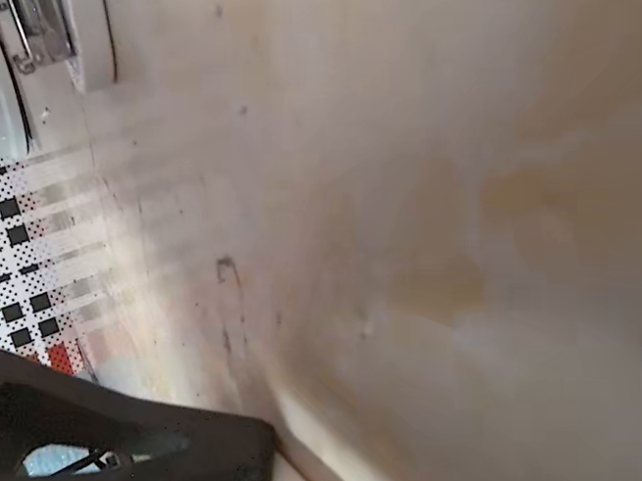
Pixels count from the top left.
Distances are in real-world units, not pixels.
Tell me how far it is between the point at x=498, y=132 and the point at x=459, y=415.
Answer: 2.9 centimetres
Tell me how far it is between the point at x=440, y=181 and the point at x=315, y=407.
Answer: 5.3 centimetres
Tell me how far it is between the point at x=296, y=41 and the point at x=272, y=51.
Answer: 0.6 centimetres
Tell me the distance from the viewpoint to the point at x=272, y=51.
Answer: 8.2 centimetres
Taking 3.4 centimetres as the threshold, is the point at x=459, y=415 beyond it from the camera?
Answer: Yes
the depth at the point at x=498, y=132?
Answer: 5.3 centimetres
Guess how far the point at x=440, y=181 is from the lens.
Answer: 6.1 centimetres
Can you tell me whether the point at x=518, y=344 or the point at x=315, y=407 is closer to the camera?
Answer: The point at x=518, y=344
